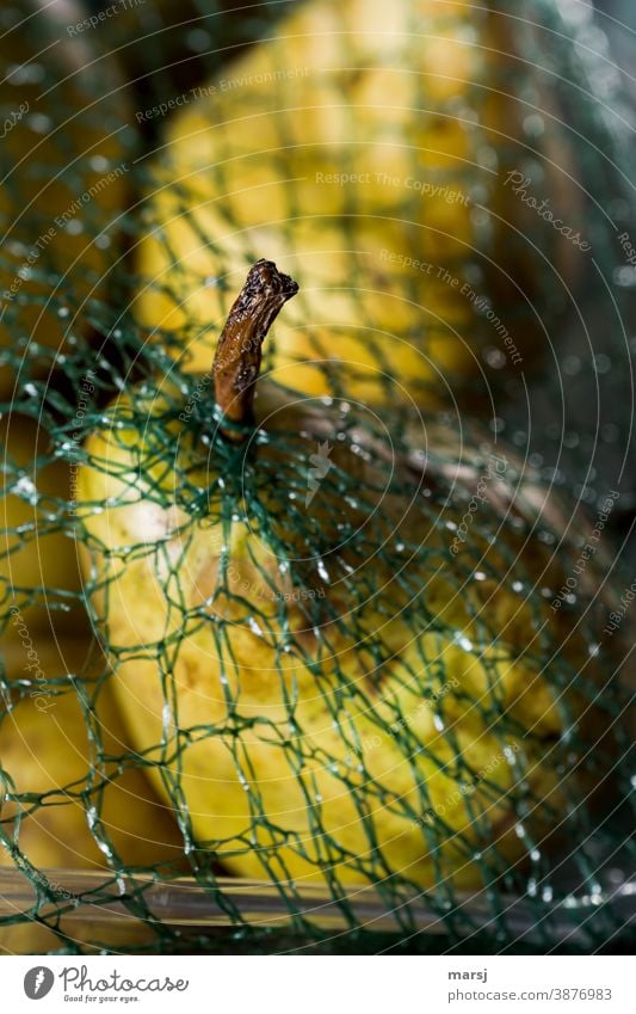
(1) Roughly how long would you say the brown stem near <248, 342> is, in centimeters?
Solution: 2.2 centimetres.
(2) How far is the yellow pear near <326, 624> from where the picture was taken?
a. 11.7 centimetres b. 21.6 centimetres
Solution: b.
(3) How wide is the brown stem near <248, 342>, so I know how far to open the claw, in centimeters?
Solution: 0.5 centimetres.
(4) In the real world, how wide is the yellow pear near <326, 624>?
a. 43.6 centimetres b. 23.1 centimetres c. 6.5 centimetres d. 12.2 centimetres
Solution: c.
